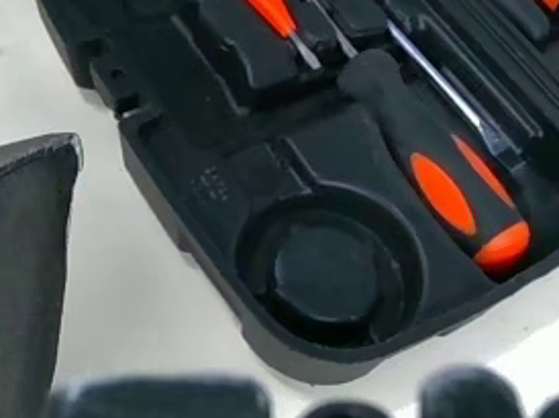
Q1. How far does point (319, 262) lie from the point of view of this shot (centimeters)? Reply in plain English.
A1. The distance from the camera to point (319, 262) is 25.3 centimeters.

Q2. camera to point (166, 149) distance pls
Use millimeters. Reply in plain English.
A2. In camera coordinates, point (166, 149) has a depth of 264 millimeters.

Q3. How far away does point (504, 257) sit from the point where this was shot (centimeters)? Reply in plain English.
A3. The camera sees point (504, 257) at a depth of 26.0 centimeters.

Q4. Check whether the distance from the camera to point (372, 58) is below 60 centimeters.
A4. Yep.

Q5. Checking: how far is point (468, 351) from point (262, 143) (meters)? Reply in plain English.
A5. The distance of point (468, 351) from point (262, 143) is about 0.095 meters.

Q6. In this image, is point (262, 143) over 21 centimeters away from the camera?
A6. Yep.

